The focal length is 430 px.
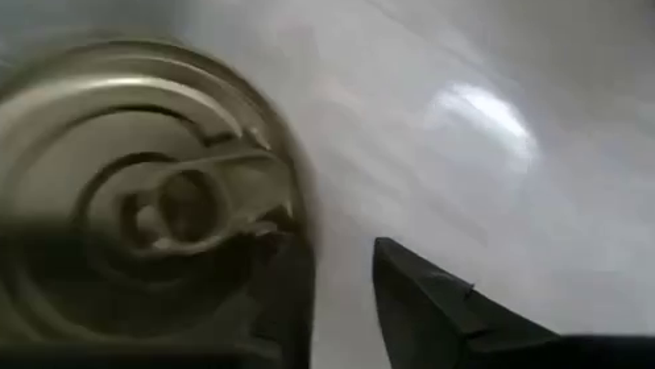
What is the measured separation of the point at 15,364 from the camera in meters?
0.033

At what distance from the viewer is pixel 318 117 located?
5.51 inches

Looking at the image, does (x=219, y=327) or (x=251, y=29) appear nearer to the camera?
(x=219, y=327)

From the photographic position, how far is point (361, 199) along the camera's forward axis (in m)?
0.134

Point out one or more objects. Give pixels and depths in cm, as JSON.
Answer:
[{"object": "gold-lidded tin", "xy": [127, 204], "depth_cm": 11.4}]

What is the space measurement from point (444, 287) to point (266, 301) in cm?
3.1

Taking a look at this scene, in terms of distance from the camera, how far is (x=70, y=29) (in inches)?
5.44

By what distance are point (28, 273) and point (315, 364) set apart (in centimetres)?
8.7

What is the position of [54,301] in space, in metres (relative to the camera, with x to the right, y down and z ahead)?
(-0.075, 0.032, 0.113)

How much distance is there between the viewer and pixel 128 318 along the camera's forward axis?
11.3cm

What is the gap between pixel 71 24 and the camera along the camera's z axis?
0.138 meters

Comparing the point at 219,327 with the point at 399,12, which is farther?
the point at 399,12

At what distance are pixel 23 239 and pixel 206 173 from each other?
5.5 centimetres

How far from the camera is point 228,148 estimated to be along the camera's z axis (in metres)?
0.116

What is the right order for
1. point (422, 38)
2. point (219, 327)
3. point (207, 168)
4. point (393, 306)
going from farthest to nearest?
point (422, 38), point (207, 168), point (393, 306), point (219, 327)

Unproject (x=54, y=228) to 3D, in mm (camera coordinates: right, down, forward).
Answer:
(-76, 12, 113)

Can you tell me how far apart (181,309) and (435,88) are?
9.8 cm

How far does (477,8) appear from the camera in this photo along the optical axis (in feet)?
0.435
